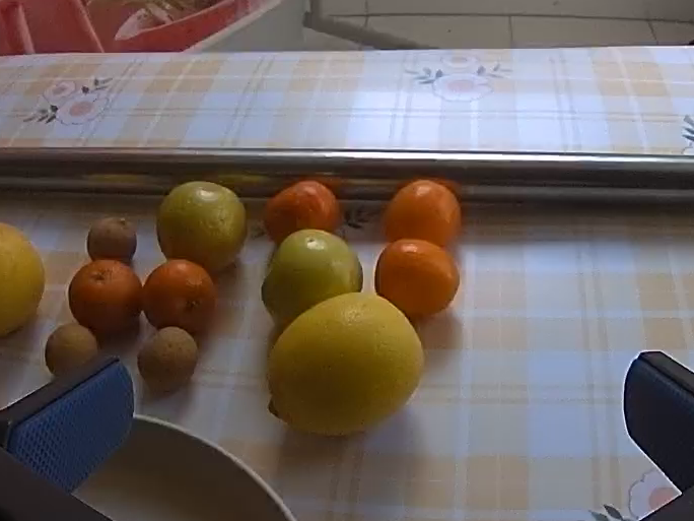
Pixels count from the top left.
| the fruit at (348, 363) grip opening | 6 centimeters |
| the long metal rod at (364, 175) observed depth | 40 centimeters |
